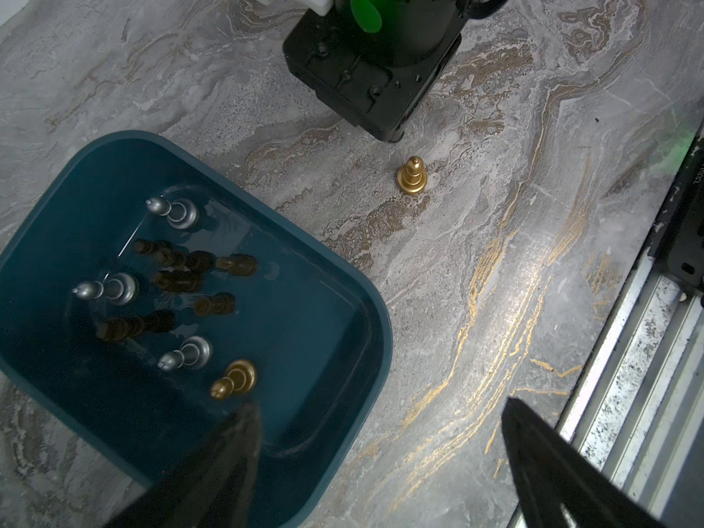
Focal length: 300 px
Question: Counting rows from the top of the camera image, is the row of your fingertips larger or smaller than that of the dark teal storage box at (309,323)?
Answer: Larger

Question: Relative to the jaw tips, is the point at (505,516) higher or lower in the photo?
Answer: Lower

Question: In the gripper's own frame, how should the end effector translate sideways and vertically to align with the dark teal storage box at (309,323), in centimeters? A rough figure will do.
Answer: Left: 6 cm / down: 7 cm

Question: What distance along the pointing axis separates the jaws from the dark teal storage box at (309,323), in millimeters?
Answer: 124 mm

